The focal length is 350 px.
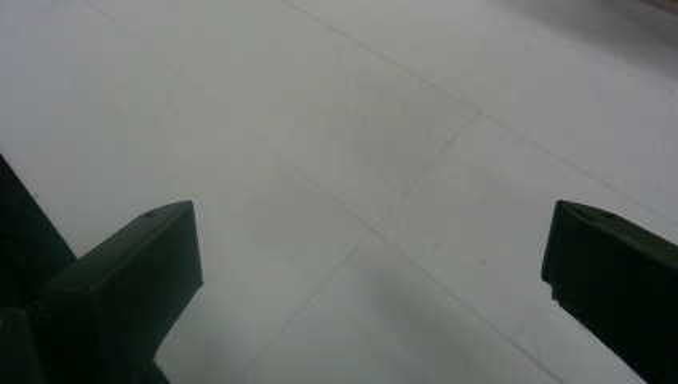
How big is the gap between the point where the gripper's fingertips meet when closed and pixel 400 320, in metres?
0.066

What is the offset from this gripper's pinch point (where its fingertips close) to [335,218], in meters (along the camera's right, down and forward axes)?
(-0.011, 0.007, 0.062)

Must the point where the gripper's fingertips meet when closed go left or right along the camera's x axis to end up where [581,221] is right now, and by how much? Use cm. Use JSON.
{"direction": "right", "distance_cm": 4.7}

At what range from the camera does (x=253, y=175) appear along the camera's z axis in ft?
0.619

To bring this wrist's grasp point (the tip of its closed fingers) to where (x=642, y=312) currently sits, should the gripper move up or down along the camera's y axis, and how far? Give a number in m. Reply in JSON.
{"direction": "down", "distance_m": 0.017}

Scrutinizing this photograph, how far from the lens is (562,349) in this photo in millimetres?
142

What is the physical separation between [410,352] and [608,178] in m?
0.131

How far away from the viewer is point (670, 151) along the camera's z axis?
0.579ft

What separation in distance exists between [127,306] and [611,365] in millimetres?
173

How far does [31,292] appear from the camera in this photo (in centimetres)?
17.1

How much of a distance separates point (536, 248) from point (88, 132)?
258mm

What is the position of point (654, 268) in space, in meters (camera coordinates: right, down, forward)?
(0.059, 0.014, 0.064)

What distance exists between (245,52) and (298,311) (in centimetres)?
16.9

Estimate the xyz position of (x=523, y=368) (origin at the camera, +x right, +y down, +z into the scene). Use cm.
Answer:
(7.5, 7.2, 14.0)

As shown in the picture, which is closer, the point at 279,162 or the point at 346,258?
the point at 346,258

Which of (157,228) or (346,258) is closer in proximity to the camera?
(157,228)

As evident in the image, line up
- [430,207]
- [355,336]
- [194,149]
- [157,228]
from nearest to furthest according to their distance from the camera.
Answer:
[157,228] → [355,336] → [430,207] → [194,149]

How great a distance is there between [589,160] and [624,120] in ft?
0.114

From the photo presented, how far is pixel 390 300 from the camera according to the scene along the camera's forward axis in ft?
0.511

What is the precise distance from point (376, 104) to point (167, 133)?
12.5 centimetres

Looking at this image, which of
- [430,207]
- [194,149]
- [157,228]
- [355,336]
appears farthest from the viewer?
[194,149]

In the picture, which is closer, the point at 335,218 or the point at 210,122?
the point at 335,218

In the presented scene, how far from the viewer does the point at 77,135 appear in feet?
0.691

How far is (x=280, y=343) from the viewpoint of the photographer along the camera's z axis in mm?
152

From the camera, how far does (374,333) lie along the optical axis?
15.0cm

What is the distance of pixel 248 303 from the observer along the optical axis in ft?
0.525

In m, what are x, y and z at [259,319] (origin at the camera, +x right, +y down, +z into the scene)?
(-0.035, 0.058, 0.157)
